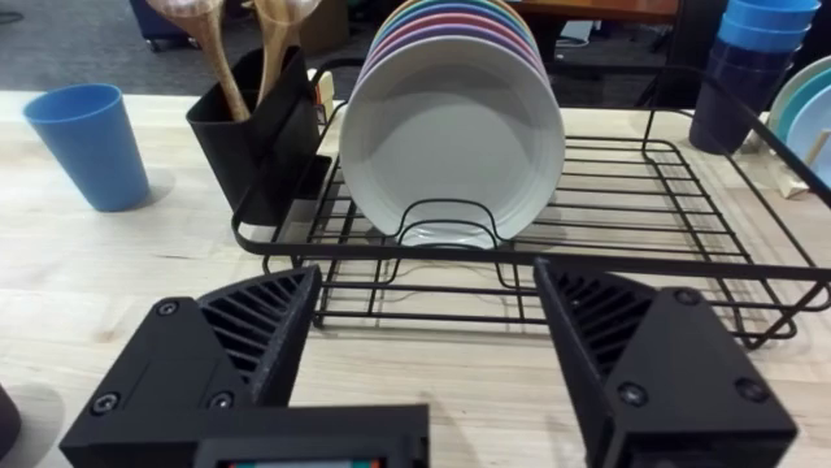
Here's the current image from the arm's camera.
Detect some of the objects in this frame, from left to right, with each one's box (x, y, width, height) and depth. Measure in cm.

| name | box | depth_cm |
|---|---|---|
| blue plastic cup | [23, 84, 126, 128] | 40.1 |
| black utensil holder | [187, 47, 144, 179] | 35.6 |
| black wire dish rack | [232, 65, 599, 285] | 45.8 |
| white plate | [340, 36, 225, 212] | 37.9 |
| purple plate | [357, 23, 191, 60] | 35.4 |
| dark blue cup | [689, 53, 103, 102] | 52.5 |
| dark blue cup | [712, 38, 89, 32] | 47.7 |
| blue plastic cup | [717, 14, 93, 39] | 47.5 |
| white plate | [767, 56, 64, 75] | 46.7 |
| light blue plate | [774, 69, 57, 73] | 45.3 |

